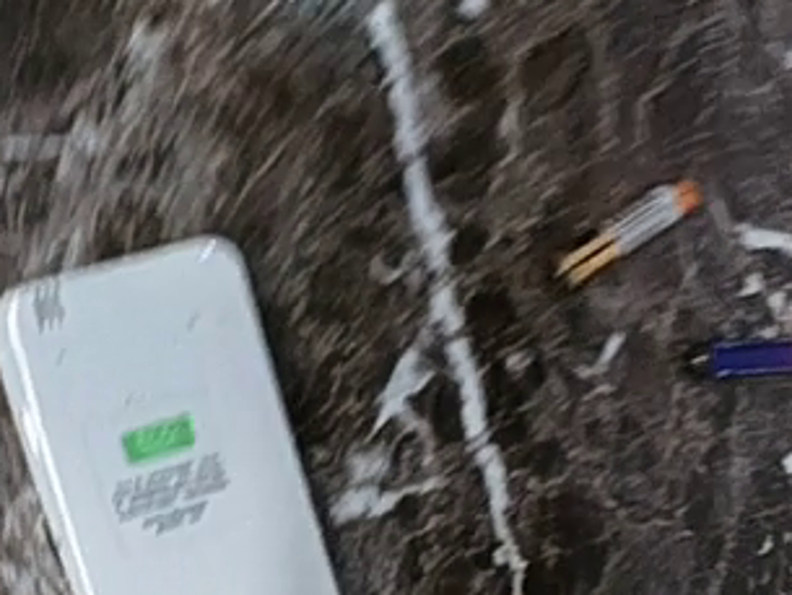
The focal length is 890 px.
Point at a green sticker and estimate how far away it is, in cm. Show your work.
Location: (167, 437)
Edge pixels: (126, 450), (193, 429)
Size in the image = √((193 - 126)² + (450 - 429)²) = 70 px
True size ≈ 1.5 cm
Depth = focal length · true size / size in the image = 890 · 1.5 / 70 = 19.1 cm
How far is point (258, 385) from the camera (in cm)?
18.2
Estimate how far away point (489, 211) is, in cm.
21.3
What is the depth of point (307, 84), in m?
0.206
